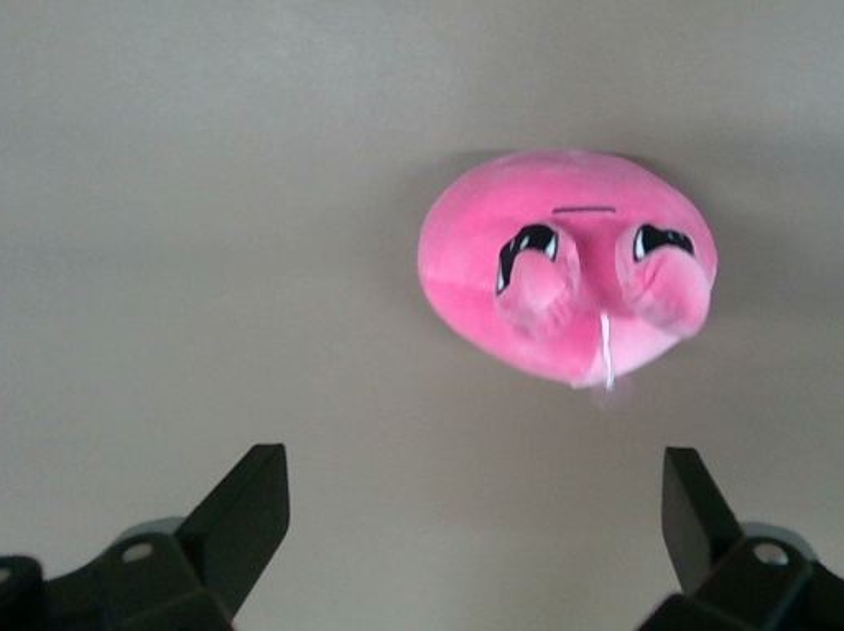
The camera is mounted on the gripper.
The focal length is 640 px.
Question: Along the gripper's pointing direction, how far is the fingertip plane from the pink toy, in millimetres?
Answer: 151 mm

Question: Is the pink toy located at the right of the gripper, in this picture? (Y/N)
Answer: Y

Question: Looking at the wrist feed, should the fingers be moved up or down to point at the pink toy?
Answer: up

